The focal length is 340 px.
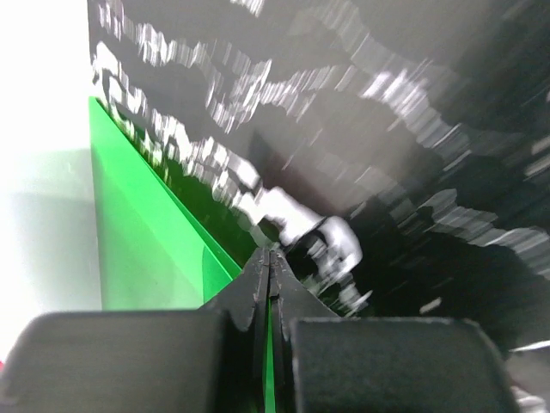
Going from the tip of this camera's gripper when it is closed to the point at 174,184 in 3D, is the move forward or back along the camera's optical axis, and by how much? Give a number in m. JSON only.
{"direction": "forward", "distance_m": 0.042}

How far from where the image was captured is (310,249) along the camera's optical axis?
0.13 metres

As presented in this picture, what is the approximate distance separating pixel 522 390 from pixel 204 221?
0.15 metres

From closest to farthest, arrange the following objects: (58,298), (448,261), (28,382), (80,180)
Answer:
(28,382)
(448,261)
(80,180)
(58,298)

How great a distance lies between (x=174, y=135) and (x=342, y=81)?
0.10 metres

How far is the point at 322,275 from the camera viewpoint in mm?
134

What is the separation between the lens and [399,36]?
0.09m

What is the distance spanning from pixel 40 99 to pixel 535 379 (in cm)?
28.3

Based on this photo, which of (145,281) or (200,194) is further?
(145,281)

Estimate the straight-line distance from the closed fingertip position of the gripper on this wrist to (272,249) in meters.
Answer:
0.002

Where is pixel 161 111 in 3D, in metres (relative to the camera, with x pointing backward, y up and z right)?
(-0.176, 0.052, -0.061)

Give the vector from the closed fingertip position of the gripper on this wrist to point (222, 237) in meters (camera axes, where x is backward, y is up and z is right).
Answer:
(-0.025, 0.005, -0.026)

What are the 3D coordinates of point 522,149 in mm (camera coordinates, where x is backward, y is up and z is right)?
(-76, 14, 57)

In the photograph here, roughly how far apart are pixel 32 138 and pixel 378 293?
24.4 cm

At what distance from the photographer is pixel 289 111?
0.390ft

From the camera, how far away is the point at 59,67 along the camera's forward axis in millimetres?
213

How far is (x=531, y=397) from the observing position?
3.63 inches

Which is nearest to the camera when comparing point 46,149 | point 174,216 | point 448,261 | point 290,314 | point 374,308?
point 290,314

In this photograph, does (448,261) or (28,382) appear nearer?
(28,382)

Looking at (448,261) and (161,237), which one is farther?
(161,237)

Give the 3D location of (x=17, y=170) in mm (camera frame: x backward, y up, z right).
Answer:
(-232, 27, -181)

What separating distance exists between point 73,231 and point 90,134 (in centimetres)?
9.9

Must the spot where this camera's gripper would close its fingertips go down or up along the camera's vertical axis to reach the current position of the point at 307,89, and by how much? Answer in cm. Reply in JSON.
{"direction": "up", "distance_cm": 5.9}

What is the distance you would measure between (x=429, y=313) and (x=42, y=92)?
0.827 feet

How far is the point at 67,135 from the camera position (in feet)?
0.80

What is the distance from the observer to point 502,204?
0.271 ft

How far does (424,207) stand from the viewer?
9.7 cm
